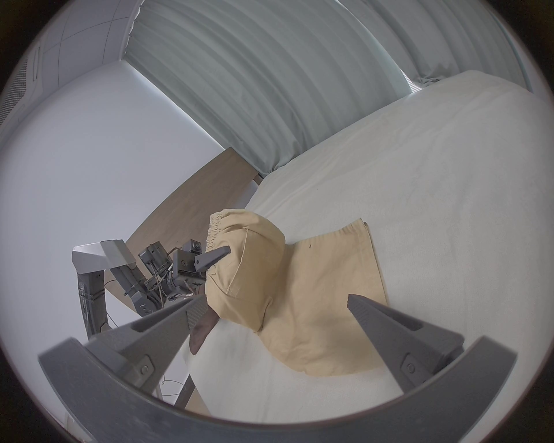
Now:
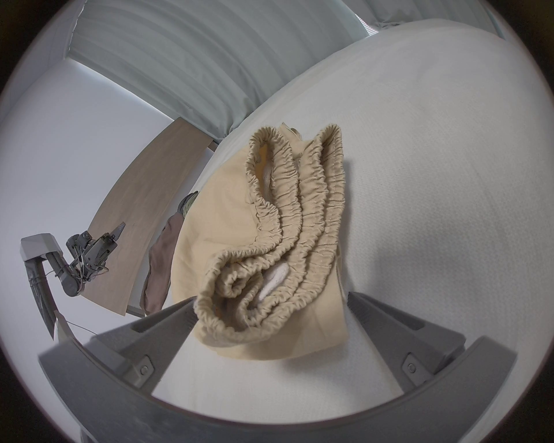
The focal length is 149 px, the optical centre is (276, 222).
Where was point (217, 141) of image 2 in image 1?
[262, 175]
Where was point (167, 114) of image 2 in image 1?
[219, 142]
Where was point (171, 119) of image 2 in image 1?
[223, 148]
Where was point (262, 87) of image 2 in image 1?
[311, 134]
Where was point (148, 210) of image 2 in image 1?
[193, 231]
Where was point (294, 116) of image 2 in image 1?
[358, 197]
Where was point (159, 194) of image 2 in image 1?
[205, 217]
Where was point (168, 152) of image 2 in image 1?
[217, 179]
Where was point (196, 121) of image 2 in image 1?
[245, 154]
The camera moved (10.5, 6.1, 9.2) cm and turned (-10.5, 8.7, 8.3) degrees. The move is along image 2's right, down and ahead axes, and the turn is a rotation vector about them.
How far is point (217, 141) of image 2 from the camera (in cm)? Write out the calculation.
In image 1: (262, 175)
Lens distortion: too large to triangulate
Estimated depth ≈ 124.9 cm
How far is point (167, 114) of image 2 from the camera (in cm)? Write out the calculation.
In image 1: (219, 142)
Lens distortion: too large to triangulate
Estimated depth ≈ 97.1 cm
